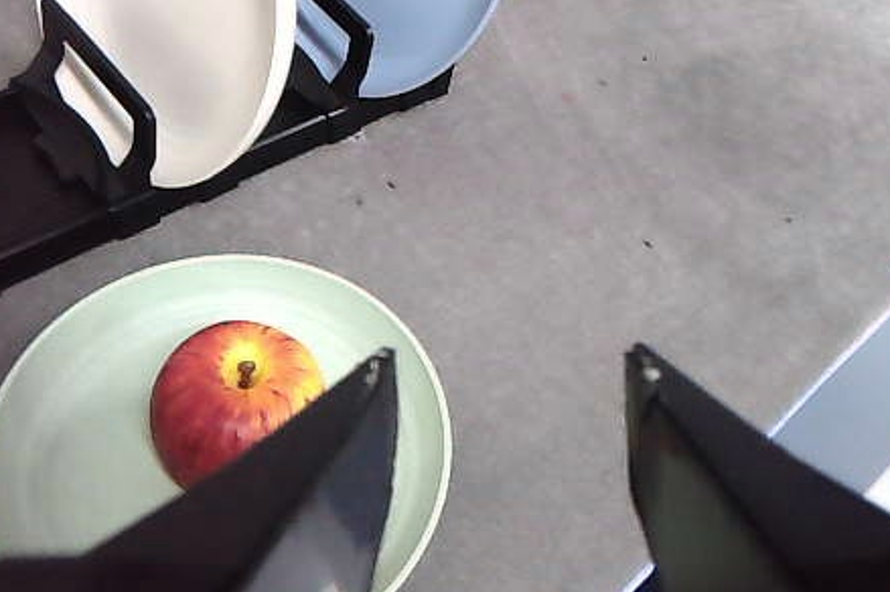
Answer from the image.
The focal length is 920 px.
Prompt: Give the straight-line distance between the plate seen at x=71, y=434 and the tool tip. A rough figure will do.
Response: ~35cm.

